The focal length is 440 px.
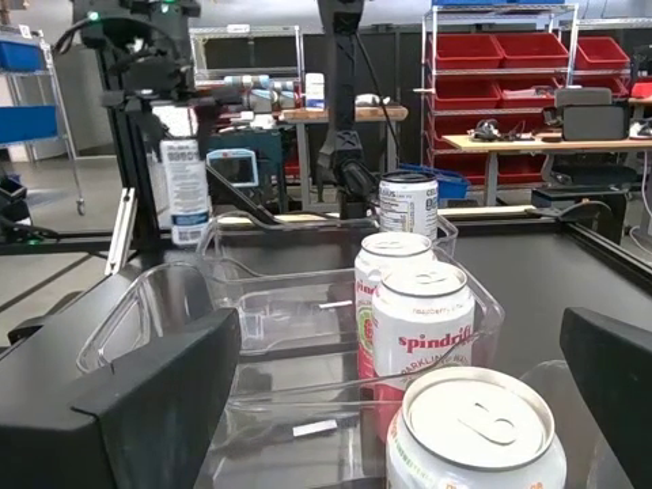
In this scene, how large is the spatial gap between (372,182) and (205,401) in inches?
26.68

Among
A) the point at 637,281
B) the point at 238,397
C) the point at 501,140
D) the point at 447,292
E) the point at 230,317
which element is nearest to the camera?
the point at 230,317

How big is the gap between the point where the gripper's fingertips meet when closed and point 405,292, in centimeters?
16.0

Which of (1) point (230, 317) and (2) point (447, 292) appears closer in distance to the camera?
(1) point (230, 317)

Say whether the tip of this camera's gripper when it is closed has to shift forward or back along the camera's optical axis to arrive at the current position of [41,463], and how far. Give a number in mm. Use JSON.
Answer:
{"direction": "back", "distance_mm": 56}

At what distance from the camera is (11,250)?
0.75 metres

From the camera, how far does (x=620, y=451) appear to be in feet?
0.27

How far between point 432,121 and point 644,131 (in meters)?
1.11

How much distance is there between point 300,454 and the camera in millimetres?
310

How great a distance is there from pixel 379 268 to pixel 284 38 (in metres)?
3.44

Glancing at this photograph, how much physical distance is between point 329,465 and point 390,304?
0.407 feet

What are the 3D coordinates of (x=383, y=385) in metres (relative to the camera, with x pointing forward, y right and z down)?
(0.272, 0.037, 0.088)

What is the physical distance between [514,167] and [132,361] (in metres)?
2.86

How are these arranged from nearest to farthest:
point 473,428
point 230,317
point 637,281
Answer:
point 230,317
point 473,428
point 637,281

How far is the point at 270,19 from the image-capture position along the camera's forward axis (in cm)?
352.7

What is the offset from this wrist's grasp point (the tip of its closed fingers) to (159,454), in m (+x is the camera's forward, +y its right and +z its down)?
(-0.033, -0.047, 0.016)

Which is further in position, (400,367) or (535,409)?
(400,367)

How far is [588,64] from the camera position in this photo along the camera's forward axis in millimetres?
2787

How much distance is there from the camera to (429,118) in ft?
8.95

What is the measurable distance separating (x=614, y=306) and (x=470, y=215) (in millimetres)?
344

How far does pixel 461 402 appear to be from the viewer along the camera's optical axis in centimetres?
17.0

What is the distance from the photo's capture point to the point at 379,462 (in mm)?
296

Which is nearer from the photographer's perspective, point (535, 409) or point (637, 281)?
point (535, 409)

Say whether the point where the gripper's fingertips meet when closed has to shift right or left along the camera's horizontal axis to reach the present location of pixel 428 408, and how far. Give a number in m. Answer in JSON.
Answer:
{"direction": "right", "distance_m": 0.022}

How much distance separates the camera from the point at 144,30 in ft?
1.96

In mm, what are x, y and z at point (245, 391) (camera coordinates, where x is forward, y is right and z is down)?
(381, -68, 126)

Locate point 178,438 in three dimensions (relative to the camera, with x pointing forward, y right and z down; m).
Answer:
(0.080, -0.026, 0.035)
